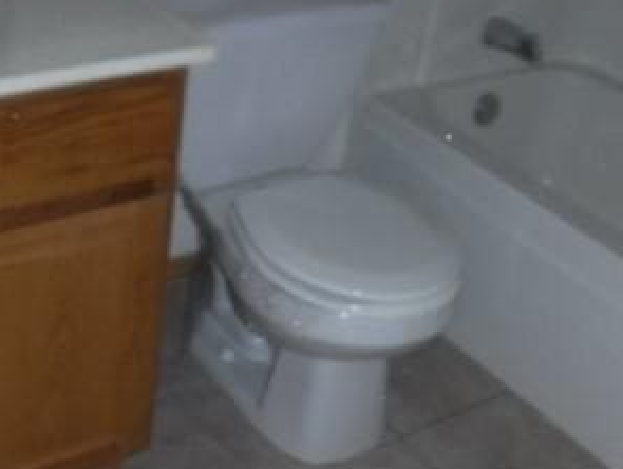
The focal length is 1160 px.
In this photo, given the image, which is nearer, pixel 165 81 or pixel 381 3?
pixel 165 81

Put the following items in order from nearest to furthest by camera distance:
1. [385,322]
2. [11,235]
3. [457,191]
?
[11,235] → [385,322] → [457,191]

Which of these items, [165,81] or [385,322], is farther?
[385,322]

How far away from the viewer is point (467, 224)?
2228 millimetres

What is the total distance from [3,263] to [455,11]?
1.29m

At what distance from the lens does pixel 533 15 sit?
2.59 meters

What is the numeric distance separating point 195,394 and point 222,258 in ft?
1.10

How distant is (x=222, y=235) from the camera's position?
75.8 inches

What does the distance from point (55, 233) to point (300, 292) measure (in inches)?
17.3

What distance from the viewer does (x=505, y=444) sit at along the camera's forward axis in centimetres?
213

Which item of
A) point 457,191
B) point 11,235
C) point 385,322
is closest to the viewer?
point 11,235

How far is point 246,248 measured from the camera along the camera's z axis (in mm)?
1851

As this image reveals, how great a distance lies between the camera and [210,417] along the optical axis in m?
2.08

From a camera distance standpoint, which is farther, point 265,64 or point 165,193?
point 265,64

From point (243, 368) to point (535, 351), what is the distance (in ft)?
1.76

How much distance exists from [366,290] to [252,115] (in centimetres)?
40

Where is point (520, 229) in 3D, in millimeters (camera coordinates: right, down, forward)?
(373, -9, 2128)

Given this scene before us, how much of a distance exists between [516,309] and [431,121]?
0.40 m

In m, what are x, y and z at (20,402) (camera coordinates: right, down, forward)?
(-0.41, 0.24, 1.61)

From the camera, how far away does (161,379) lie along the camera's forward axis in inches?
84.8

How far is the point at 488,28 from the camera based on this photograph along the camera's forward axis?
2.48 m

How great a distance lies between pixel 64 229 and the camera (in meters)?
1.49

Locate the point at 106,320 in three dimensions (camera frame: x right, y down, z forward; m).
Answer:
(-0.29, 0.12, 1.63)
